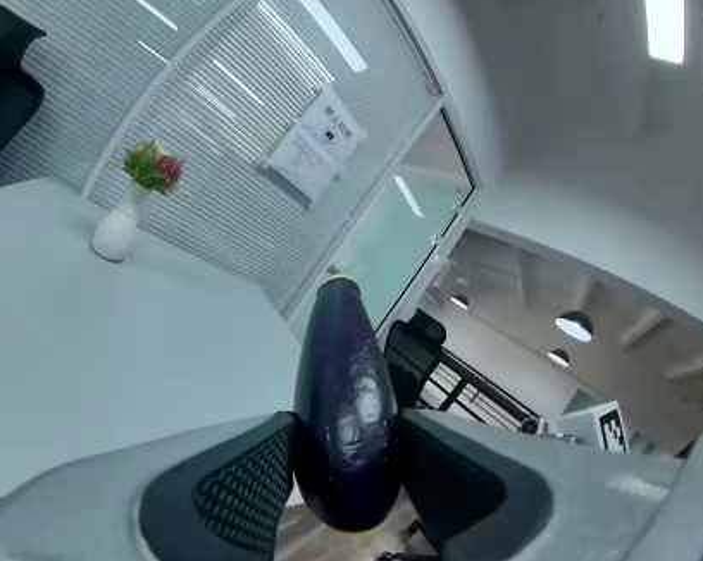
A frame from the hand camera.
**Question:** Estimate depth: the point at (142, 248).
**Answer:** 0.713 m.

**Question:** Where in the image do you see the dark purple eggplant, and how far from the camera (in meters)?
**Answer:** (348, 408), 0.102 m

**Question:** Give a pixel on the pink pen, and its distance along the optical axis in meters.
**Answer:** No pink pen visible.

